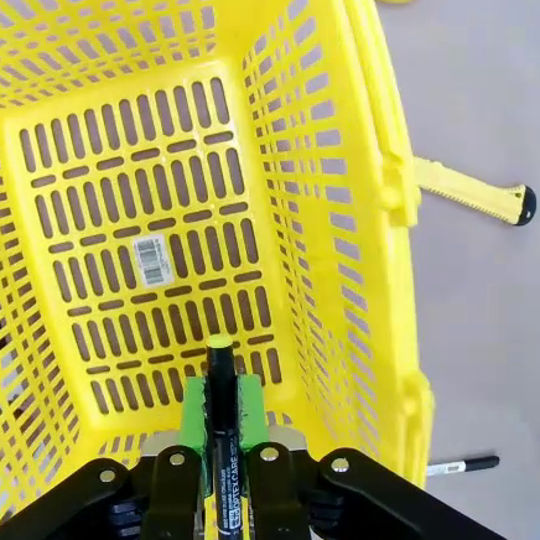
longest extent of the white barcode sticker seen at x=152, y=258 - 0.039 m
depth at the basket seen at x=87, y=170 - 0.331 m
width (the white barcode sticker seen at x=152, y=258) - 0.024 m
